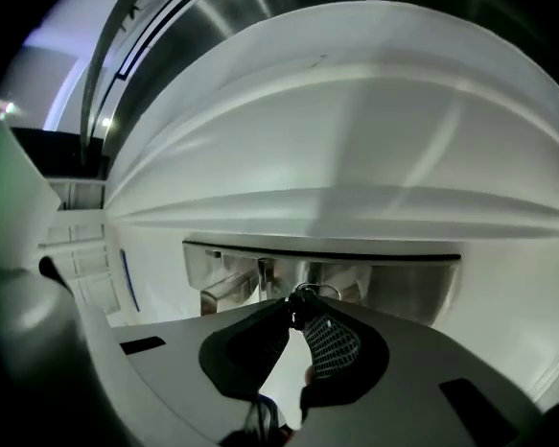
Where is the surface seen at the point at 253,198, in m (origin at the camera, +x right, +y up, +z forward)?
(-0.019, 0.019, 0.105)

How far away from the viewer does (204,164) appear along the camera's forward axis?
11.2cm

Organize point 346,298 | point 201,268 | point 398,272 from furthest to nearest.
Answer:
point 201,268
point 346,298
point 398,272

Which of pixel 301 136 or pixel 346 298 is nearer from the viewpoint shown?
pixel 301 136

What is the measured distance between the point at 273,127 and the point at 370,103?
6.3cm

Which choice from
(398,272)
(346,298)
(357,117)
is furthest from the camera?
(346,298)

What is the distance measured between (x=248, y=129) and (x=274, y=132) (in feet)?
0.063

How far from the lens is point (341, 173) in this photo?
8.1 cm

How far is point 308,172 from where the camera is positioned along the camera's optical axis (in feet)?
0.288

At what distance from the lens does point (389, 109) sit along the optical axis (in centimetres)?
5.9

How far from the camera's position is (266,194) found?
0.330ft

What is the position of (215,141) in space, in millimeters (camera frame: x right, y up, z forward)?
(-51, 64, 101)

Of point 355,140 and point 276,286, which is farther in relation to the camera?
point 276,286

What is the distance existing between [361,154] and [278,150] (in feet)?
0.170

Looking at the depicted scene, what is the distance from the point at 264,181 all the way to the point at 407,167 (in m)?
0.093

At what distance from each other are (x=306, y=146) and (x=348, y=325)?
4.13 inches

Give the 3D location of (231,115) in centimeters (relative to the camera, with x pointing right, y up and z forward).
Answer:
(-3.6, 7.8, 9.0)

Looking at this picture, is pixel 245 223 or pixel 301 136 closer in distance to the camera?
pixel 301 136

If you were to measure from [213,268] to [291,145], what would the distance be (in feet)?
0.516

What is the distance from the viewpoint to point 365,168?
0.075m

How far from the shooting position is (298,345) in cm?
13.8

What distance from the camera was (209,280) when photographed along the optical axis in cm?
17.2

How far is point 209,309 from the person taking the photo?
11.6 centimetres
